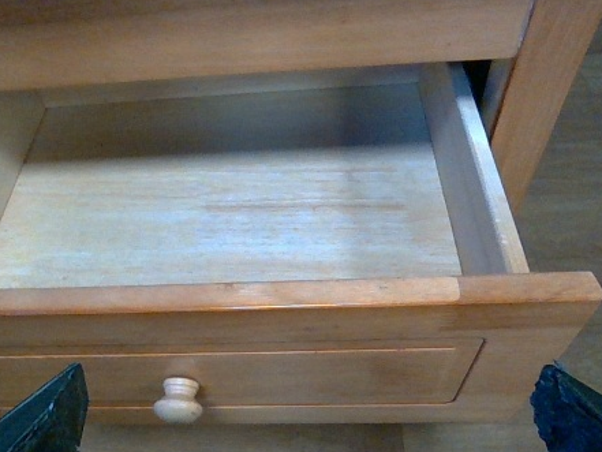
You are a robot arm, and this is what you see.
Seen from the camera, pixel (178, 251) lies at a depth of 369 millimeters.
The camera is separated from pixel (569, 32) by 299 millimeters.
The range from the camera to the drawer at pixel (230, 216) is 387 millimeters.
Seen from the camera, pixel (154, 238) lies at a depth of 377 millimeters.
